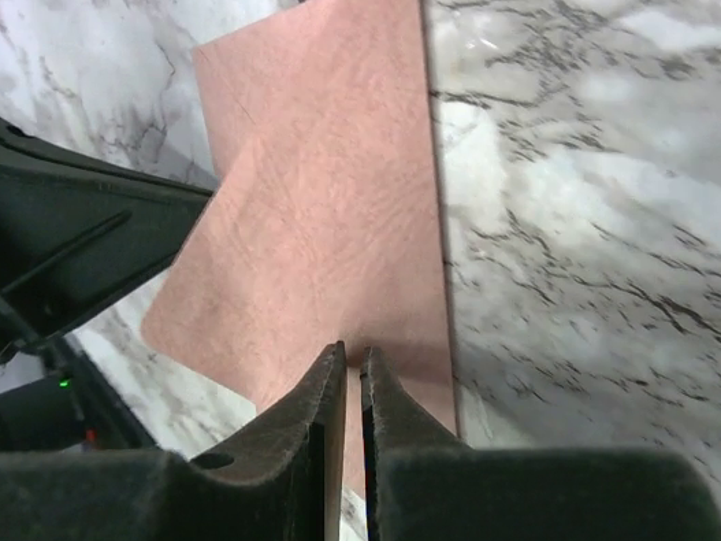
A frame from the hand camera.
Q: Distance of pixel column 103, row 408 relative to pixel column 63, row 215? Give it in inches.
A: 11 inches
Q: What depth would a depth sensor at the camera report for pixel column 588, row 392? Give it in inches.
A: 5 inches
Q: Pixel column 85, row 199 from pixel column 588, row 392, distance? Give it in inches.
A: 7 inches
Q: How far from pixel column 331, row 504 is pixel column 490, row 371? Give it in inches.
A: 2 inches
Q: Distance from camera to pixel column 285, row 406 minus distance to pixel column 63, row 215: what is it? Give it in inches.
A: -3 inches
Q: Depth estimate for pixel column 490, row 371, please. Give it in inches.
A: 6 inches
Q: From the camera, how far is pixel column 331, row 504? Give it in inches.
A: 5 inches
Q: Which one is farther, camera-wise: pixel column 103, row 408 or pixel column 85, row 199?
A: pixel column 103, row 408
